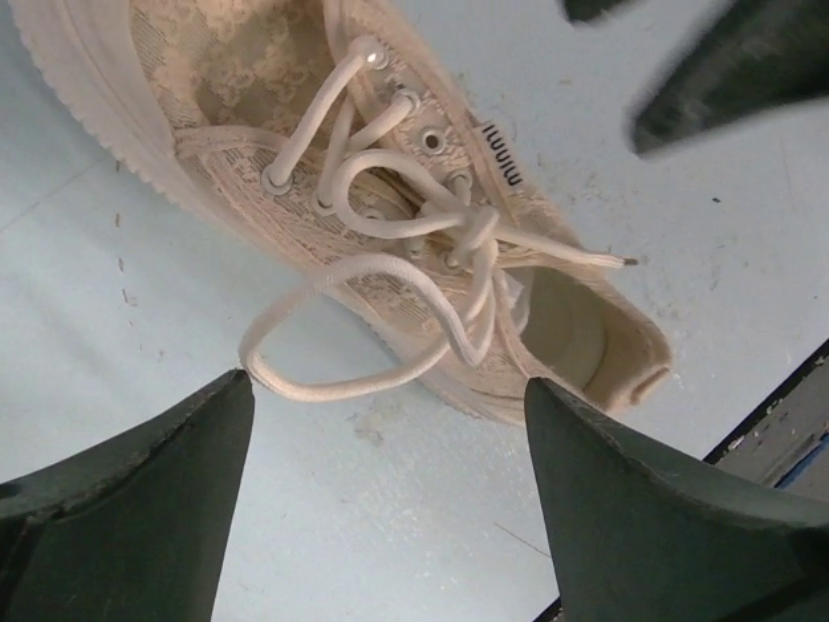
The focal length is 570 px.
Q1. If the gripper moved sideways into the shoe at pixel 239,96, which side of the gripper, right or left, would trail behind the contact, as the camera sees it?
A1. Right

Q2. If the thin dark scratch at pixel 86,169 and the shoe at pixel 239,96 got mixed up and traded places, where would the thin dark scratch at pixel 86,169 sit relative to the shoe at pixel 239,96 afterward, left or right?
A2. Right

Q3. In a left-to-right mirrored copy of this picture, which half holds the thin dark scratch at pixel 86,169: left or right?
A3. Right

